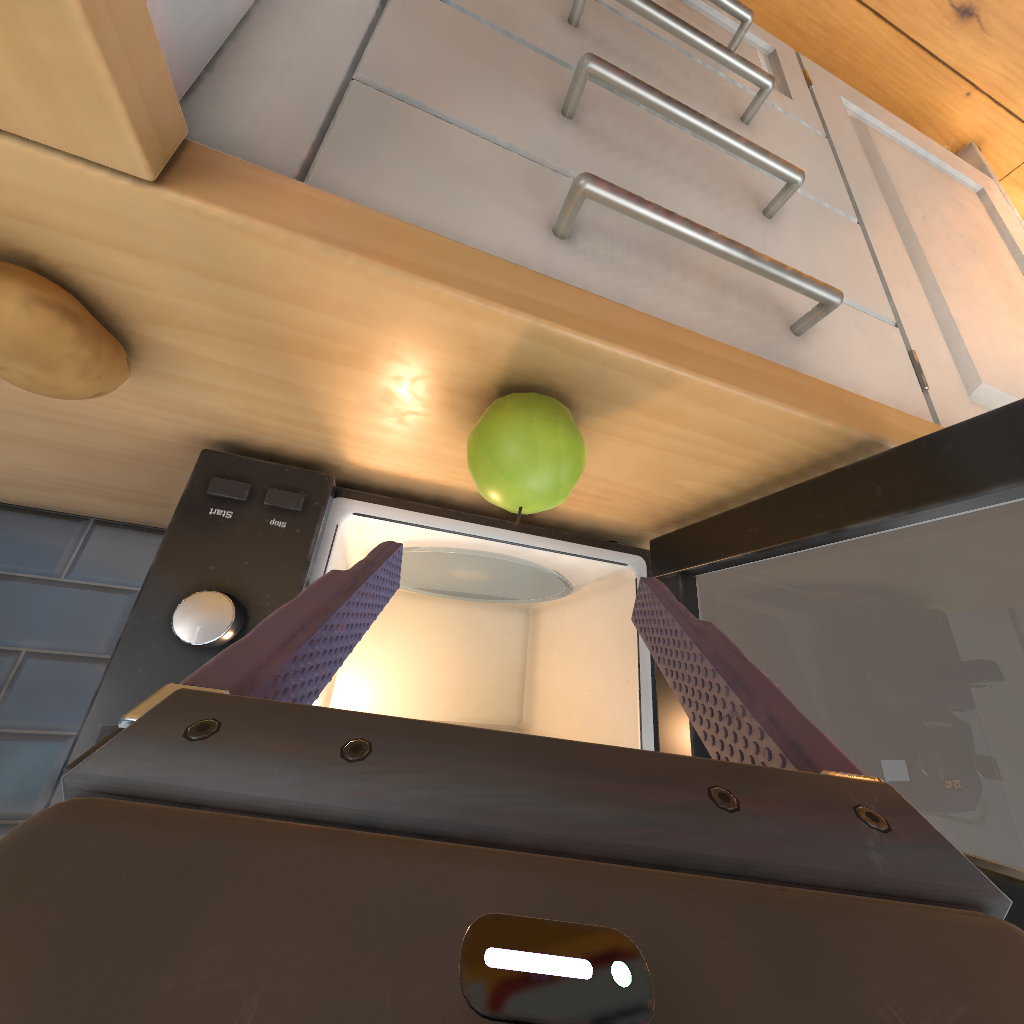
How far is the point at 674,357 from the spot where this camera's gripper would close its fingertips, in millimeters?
166

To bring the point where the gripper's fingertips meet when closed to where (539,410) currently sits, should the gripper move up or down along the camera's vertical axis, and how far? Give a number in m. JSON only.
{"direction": "up", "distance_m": 0.097}

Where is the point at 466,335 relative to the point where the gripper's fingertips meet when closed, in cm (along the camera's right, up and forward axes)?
(-3.0, 13.7, 2.8)

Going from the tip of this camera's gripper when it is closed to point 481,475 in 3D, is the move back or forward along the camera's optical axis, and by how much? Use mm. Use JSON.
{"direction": "forward", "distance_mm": 51}

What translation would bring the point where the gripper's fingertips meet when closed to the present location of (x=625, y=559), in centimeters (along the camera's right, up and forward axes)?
(13.5, -2.2, 28.8)

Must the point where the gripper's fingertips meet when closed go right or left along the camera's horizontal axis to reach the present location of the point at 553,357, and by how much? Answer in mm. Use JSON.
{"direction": "right", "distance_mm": 21}

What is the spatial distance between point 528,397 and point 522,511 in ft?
0.24

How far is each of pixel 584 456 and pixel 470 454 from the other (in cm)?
7.5

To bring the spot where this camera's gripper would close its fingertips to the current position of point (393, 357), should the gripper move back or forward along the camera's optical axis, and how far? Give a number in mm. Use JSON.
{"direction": "forward", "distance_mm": 50}

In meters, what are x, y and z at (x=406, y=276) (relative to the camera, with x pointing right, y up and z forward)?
(-0.053, 0.118, 0.203)

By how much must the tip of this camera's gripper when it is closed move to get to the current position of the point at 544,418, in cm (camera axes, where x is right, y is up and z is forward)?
(1.6, 9.1, 3.8)

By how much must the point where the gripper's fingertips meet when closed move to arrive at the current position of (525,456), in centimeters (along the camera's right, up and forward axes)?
(0.5, 6.8, 3.5)

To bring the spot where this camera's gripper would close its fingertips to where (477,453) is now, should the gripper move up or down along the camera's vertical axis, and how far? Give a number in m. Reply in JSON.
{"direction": "up", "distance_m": 0.072}

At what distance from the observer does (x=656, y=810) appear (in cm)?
6.1

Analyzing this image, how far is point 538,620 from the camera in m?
0.75

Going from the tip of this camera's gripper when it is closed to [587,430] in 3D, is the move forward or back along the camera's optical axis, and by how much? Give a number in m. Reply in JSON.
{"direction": "forward", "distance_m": 0.104}

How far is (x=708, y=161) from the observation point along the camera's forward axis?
40.5 centimetres

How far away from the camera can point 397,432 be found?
1.098ft

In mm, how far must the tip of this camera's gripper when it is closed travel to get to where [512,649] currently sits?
576

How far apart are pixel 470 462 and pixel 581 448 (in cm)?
7.2
